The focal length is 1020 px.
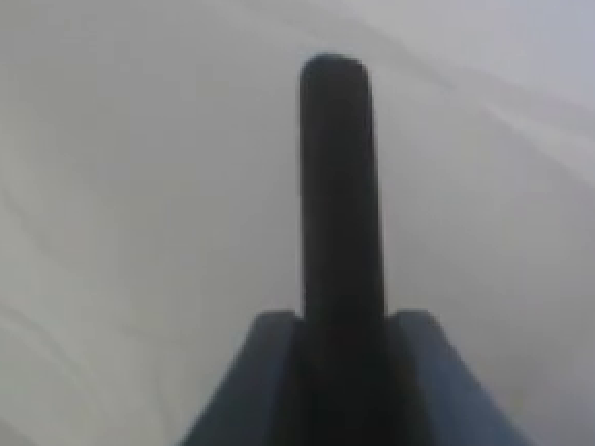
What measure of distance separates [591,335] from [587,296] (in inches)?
0.69

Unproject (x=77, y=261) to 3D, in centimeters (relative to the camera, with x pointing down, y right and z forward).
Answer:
(1.6, -9.5, 44.9)

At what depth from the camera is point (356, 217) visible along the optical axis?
11.9 centimetres

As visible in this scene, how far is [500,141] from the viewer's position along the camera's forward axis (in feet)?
1.458

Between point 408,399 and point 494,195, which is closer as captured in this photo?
point 408,399

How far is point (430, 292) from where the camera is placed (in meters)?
0.453

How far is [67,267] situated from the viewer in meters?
0.450

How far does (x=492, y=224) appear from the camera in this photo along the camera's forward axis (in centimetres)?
44.9

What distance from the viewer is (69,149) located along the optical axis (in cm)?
44.3

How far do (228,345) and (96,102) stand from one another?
4.76 inches

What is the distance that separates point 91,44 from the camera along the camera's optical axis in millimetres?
438

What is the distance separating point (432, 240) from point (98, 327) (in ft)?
0.495

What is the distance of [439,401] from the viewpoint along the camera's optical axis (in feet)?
0.313

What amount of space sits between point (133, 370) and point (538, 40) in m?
0.228

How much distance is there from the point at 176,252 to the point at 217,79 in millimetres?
78

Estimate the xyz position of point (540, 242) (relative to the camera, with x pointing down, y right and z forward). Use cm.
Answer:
(0.9, 10.7, 45.0)

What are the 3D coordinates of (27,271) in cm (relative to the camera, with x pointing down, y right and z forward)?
(2.0, -11.7, 45.0)

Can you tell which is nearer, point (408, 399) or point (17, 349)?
point (408, 399)

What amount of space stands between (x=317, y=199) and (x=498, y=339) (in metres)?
0.351

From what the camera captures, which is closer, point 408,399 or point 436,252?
point 408,399

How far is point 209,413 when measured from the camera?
97mm
